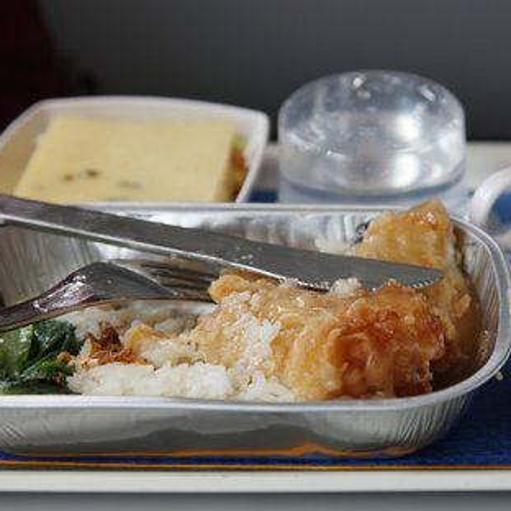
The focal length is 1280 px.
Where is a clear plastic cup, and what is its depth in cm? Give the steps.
Location: (372, 141)
Edges: (279, 140), (464, 143)
Apparent size = sqrt((464 - 279)^2 + (143 - 140)^2) = 185 px
Actual size: about 6.4 cm
Distance = focal length * actual size / apparent size = 1280 * 6.4 / 185 = 44.3 cm
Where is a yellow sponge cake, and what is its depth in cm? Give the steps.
Location: (133, 161)
Edges: (27, 164), (241, 159)
Apparent size = sqrt((241 - 27)^2 + (164 - 159)^2) = 214 px
Actual size: about 7.7 cm
Distance = focal length * actual size / apparent size = 1280 * 7.7 / 214 = 46.1 cm
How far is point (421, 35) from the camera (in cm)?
55.4
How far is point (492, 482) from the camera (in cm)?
35.0
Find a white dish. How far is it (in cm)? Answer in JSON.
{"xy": [113, 107], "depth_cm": 50.0}
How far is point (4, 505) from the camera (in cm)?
35.5
